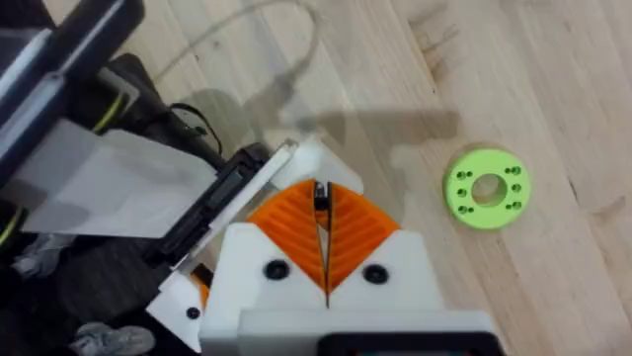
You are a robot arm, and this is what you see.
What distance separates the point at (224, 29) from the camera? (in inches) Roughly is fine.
The depth is 16 in.
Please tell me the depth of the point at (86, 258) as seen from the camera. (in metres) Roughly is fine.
Close to 1.37 m.
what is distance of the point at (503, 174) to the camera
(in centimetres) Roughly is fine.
39 cm.
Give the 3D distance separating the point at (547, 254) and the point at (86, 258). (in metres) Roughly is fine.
Around 1.51 m.
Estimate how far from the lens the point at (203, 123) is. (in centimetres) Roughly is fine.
That's 42 cm.
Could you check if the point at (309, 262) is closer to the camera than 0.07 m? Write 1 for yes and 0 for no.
0
